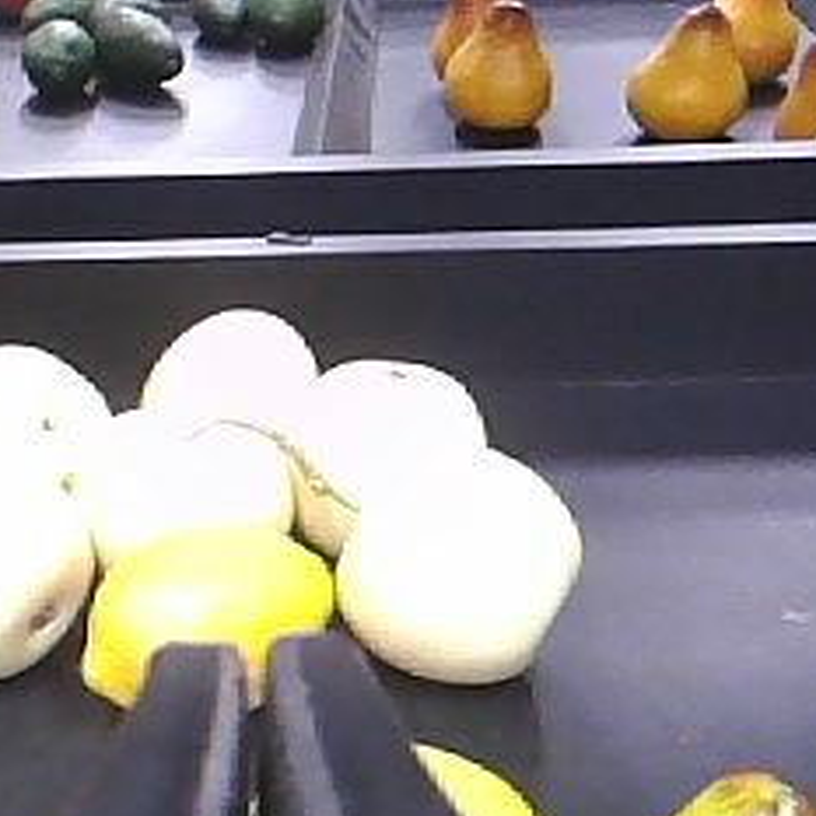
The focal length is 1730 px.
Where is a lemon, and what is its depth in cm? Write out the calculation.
Pixel: (222, 583)
Edge pixels: (87, 617), (332, 610)
Span in pixels = √((332 - 87)² + (617 - 610)²) = 245 px
Physical span ≈ 8.3 cm
Depth = focal length · physical span / span in pixels = 1730 · 8.3 / 245 = 58.6 cm
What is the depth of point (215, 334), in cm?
72.5
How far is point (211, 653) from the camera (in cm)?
11.2
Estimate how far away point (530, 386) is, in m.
0.828
